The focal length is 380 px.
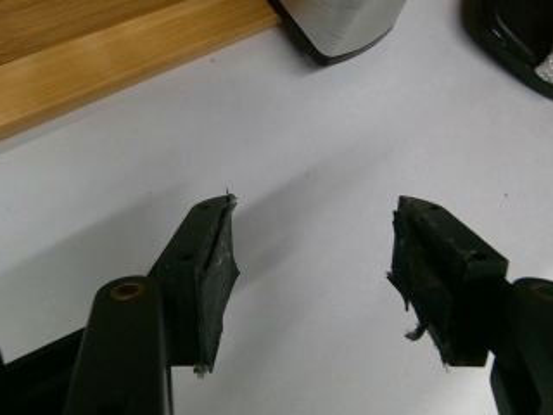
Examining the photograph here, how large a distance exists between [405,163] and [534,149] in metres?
0.088

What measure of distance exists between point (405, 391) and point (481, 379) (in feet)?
0.133

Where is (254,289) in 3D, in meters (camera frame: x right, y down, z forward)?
(-0.009, 0.033, 0.149)

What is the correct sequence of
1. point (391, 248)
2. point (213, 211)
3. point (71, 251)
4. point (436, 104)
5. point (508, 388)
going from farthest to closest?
point (436, 104) → point (391, 248) → point (71, 251) → point (213, 211) → point (508, 388)

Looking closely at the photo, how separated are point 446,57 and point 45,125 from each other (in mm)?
197

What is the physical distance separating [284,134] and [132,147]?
0.064m

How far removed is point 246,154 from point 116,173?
5.2cm

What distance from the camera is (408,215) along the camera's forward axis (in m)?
0.094

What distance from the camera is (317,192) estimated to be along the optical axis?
16.5 centimetres

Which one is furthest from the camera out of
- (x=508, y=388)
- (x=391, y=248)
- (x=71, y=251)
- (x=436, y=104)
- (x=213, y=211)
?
(x=436, y=104)

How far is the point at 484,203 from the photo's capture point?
19.0 cm

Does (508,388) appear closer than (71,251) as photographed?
Yes

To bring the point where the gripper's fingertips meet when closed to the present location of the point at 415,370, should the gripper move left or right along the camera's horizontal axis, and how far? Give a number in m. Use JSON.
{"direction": "right", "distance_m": 0.049}

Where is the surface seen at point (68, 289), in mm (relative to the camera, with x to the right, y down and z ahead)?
(-73, 29, 132)

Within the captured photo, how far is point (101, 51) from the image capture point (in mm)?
142

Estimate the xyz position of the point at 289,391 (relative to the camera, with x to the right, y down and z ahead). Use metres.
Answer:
(0.005, 0.072, 0.145)

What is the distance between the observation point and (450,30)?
20.8 cm

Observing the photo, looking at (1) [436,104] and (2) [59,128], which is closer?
(2) [59,128]

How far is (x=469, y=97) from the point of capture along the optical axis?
20.2cm

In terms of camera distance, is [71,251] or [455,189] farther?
[455,189]

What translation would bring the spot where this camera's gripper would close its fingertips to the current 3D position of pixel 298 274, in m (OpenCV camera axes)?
(-0.003, 0.020, 0.042)

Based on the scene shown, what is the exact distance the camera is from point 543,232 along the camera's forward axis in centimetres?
19.7

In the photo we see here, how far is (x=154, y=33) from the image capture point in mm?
149

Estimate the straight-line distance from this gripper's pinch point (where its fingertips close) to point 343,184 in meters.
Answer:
0.062

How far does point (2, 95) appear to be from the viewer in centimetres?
12.9

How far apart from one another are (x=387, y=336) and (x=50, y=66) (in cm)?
16.9

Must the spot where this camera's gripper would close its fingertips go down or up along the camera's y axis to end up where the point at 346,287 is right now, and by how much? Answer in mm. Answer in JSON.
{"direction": "down", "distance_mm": 27}
